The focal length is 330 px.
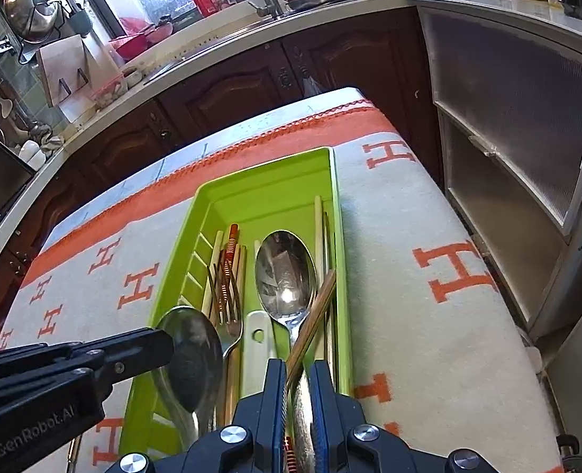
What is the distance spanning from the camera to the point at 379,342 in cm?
17.0

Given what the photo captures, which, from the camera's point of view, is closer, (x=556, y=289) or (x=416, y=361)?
(x=416, y=361)

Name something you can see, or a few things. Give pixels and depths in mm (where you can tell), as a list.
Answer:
- large spoon [285,278]: 199 mm
- tray [269,177]: 267 mm
- fork [232,333]: 194 mm
- thin stick [72,463]: 169 mm
- white ladle spoon [258,363]
- brown chopstick [315,310]: 181 mm

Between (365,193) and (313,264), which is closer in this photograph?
(313,264)

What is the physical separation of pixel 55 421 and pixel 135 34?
1566mm

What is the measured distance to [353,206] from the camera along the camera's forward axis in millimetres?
258

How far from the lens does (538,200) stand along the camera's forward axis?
1.489ft

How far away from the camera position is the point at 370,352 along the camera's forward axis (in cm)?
16.7

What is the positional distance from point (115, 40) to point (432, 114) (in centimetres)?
131.9

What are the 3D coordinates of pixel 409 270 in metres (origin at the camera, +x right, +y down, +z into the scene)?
(0.075, 0.020, 0.197)

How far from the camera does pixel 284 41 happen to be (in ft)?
2.47

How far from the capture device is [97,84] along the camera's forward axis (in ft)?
3.57

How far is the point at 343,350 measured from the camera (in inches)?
4.91

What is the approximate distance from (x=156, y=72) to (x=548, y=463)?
1.37 metres

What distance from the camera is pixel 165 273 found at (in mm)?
204

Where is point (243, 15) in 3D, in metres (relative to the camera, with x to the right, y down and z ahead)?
(-0.194, -0.930, 1.107)

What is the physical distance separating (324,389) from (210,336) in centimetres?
9.3

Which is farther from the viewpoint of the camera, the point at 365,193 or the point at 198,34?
the point at 198,34
